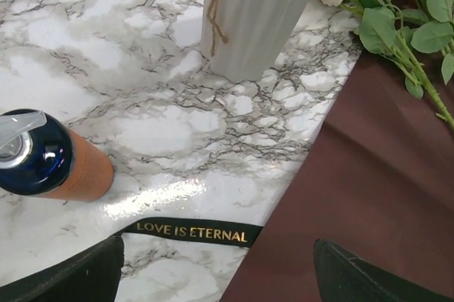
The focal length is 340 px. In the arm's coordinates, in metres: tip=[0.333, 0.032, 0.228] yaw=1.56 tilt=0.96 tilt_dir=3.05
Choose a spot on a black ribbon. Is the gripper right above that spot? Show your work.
Black ribbon: at (218, 232)
Spot straight below the gripper: (202, 236)
Gap right in the picture ≈ 0.017 m
Gap up in the picture ≈ 0.003 m
Picture right, in the arm's axes = (cos(yaw), sin(yaw)) = (cos(1.56), sin(1.56)) = (0.011, 1.000)
Picture up, in the arm's axes = (-sin(yaw), cos(yaw)) = (-1.000, 0.011)
Move = gap right × picture right + gap up × picture up = 0.017 × (0.011, 1.000) + 0.003 × (-1.000, 0.011) = (-0.003, 0.017) m
New position = tip + move = (0.333, 0.032) + (-0.003, 0.017) = (0.330, 0.049) m
Length of the move = √((-0.003)² + 0.017²) = 0.017 m
Lined up (within 0.02 m)? 0.017 < 0.02, so yes
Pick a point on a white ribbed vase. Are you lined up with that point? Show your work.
White ribbed vase: at (257, 19)
Spot straight below the gripper: (202, 236)
Gap right in the picture ≈ 0.035 m
Gap up in the picture ≈ 0.158 m
Picture right, in the arm's axes = (cos(yaw), sin(yaw)) = (cos(1.56), sin(1.56)) = (0.011, 1.000)
Picture up, in the arm's axes = (-sin(yaw), cos(yaw)) = (-1.000, 0.011)
Move = gap right × picture right + gap up × picture up = 0.035 × (0.011, 1.000) + 0.158 × (-1.000, 0.011) = (-0.158, 0.037) m
New position = tip + move = (0.333, 0.032) + (-0.158, 0.037) = (0.175, 0.069) m
Length of the move = √((-0.158)² + 0.037²) = 0.162 m
Lined up (within 0.02 m)? 0.162 ≥ 0.02, so no
